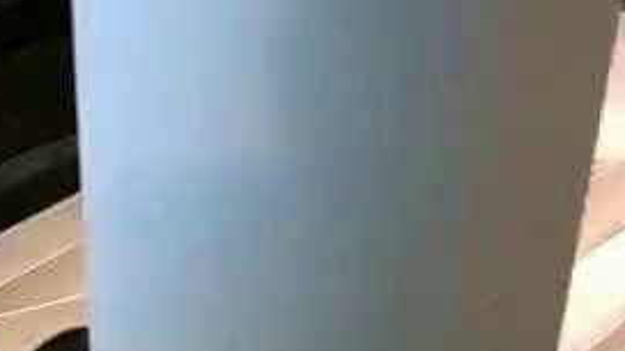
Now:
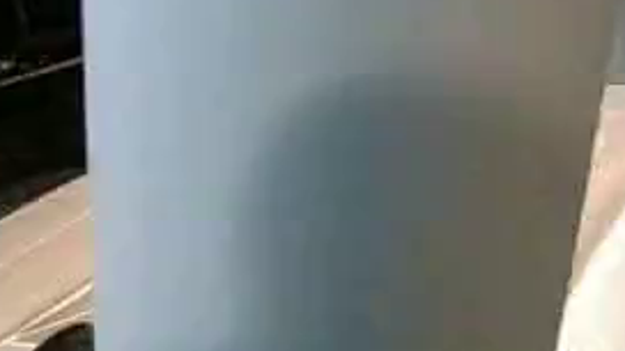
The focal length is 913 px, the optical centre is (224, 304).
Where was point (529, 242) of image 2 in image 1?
on the gripper
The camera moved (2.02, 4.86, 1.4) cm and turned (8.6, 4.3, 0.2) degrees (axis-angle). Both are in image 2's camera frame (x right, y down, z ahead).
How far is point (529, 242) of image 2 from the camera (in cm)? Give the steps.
In image 1: it moves with the camera, so can't triangulate
Depth: about 5.8 cm
